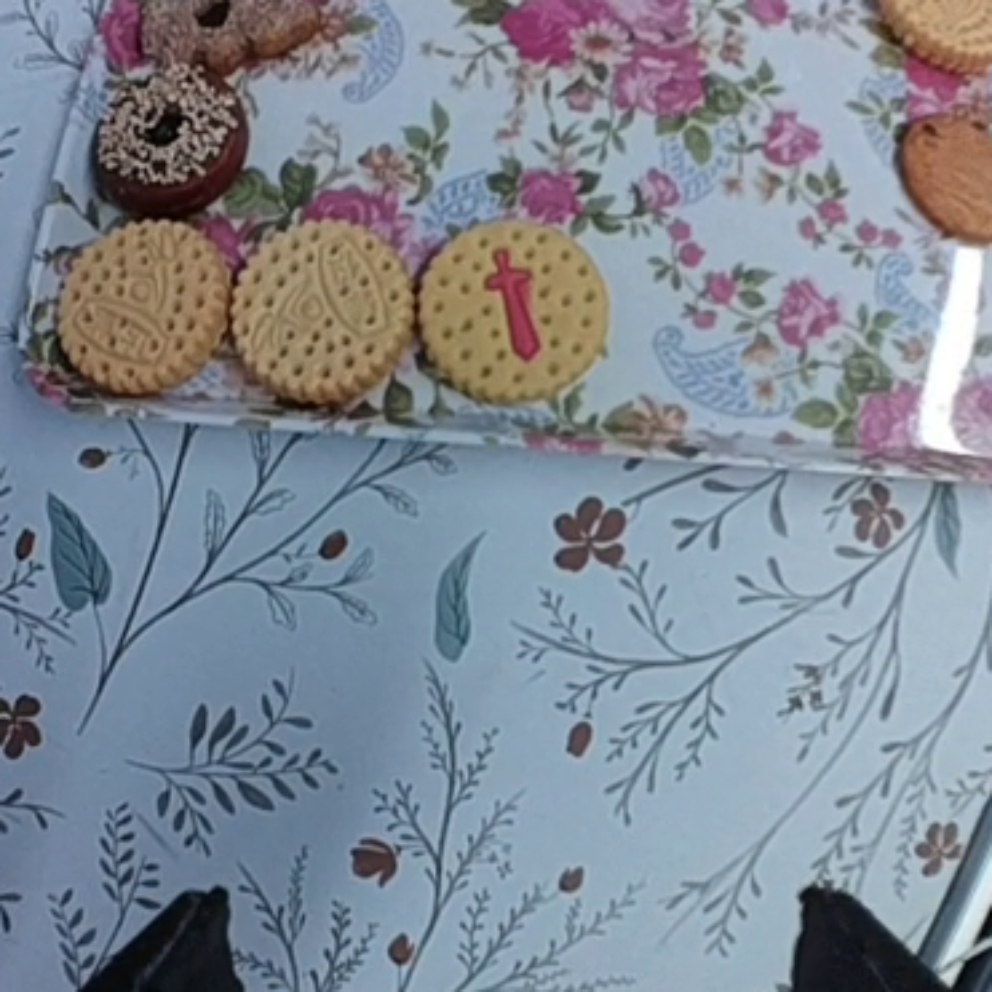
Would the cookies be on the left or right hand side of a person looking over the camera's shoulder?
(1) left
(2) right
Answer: 1
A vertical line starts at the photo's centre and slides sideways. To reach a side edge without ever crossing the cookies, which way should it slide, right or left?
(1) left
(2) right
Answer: 2
